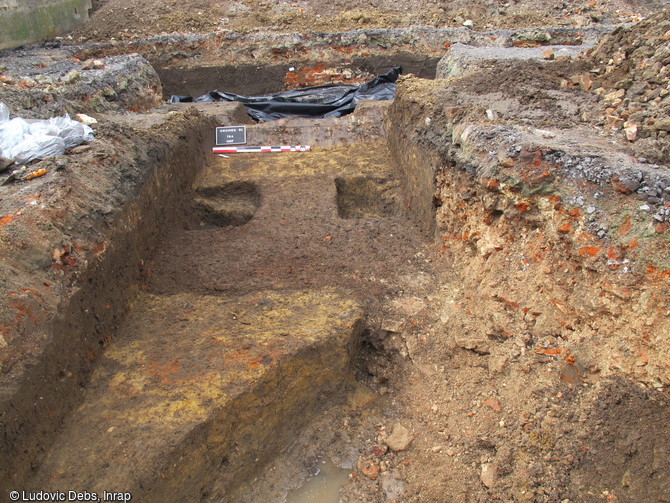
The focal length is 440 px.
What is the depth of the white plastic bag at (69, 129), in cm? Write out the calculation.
Edges: (56, 136), (88, 124)
Real size ≈ 29.5 cm
Size in pixels = sqrt((88 - 56)^2 + (136 - 124)^2) = 34 px
Depth = focal length * real size / size in pixels = 440 * 29.5 / 34 = 381.8 cm
